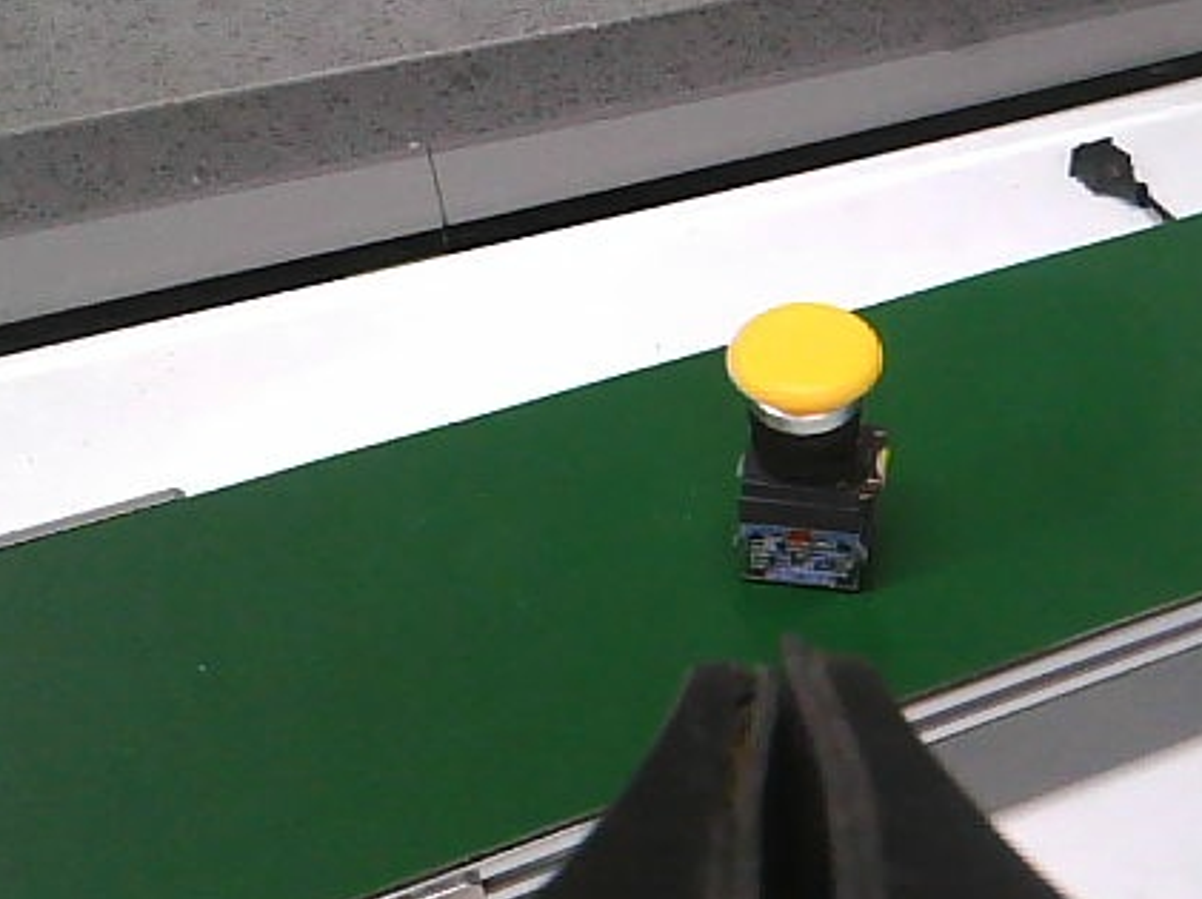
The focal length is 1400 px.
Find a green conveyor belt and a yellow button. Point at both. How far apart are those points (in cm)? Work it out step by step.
Green conveyor belt: pixel (206, 717), depth: about 36.0 cm
Yellow button: pixel (803, 361), depth: about 33.1 cm
Difference across the image: about 17.6 cm
Depth difference = 36.0 - 33.1 = 2.9 cm
Straight-line distance = sqrt(difference across the image^2 + depth difference^2) = sqrt(17.6^2 + 2.9^2) = 17.8 cm
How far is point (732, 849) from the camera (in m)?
0.09
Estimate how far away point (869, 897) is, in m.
0.08
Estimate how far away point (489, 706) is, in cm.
36.0
